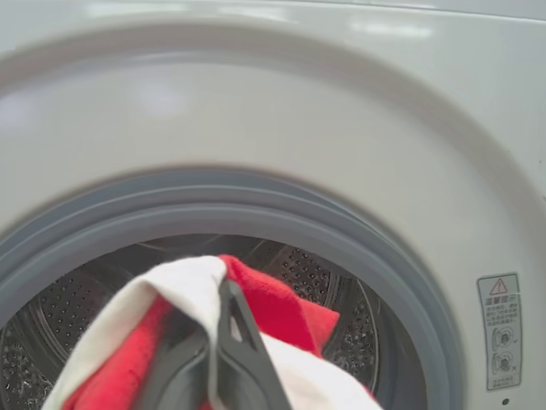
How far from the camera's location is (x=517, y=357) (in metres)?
0.25

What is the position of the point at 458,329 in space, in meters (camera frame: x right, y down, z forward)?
(0.109, 0.074, 0.236)

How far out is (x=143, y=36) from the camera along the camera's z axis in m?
0.16

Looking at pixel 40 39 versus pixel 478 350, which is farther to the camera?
pixel 478 350

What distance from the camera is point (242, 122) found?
0.18 metres

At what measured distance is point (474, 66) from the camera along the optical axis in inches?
7.45

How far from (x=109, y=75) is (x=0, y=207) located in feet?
0.26

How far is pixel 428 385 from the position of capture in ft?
0.76

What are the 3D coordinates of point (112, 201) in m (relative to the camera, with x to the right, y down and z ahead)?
(-0.075, -0.002, 0.175)

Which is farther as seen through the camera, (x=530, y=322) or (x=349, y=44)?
(x=530, y=322)

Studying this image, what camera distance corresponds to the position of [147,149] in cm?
17.6

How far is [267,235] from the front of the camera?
200 millimetres

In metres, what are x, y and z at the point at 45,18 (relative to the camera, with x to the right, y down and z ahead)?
(-0.089, -0.074, 0.149)

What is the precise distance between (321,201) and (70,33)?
13.4 cm

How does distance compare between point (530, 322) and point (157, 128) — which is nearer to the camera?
point (157, 128)

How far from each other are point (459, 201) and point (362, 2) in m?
0.11

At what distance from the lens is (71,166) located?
16.8 centimetres

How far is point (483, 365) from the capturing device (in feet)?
0.80

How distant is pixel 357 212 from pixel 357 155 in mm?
29

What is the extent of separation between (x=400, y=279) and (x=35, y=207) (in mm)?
191

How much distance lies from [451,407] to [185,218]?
203mm
